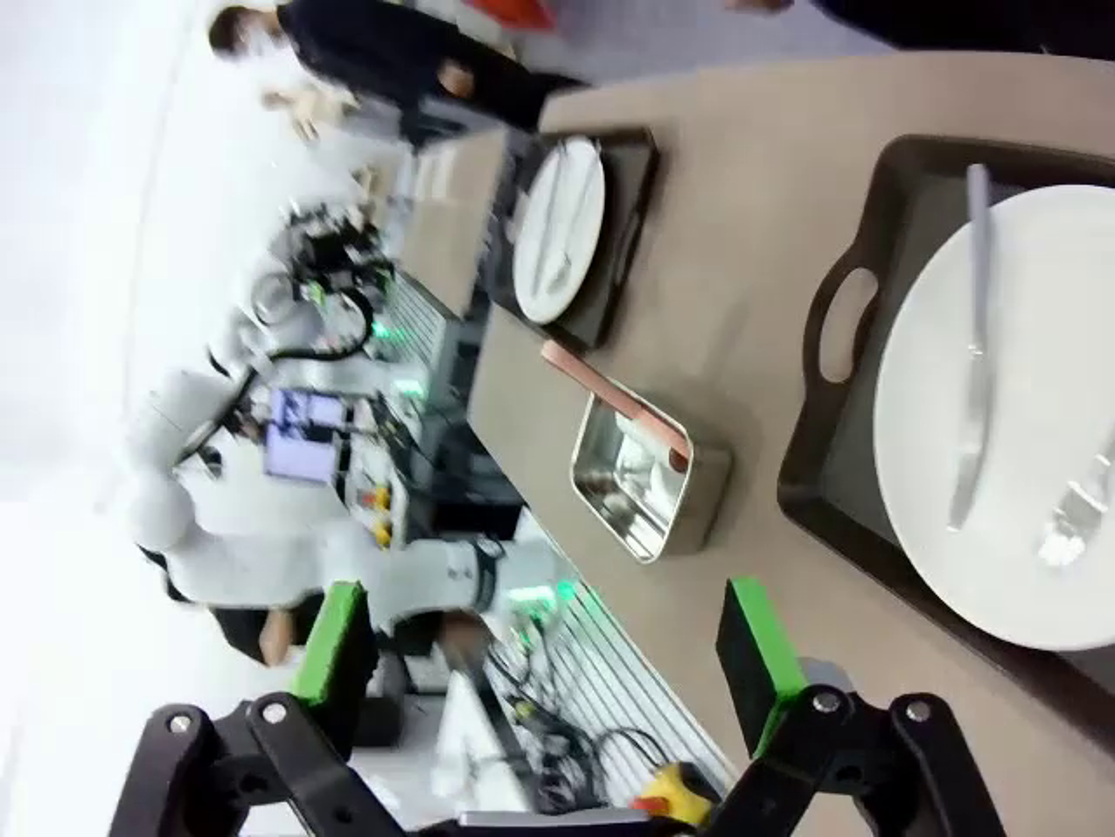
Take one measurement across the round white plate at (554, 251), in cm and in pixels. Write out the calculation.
Actual size ~ 26.5 cm
Edges: (535, 320), (585, 138)
Apparent size = sqrt((585 - 535)**2 + (320 - 138)**2) = 189 px
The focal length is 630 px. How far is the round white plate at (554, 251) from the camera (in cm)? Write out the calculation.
Distance from the camera = focal length * actual size / apparent size = 630 * 26.5 / 189 = 88.3 cm
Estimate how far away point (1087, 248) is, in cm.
25.0
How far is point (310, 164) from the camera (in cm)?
362.0
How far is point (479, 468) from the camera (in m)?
2.279
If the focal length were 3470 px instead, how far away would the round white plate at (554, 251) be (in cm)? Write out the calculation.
Distance from the camera = focal length * actual size / apparent size = 3470 * 26.5 / 189 = 486.5 cm
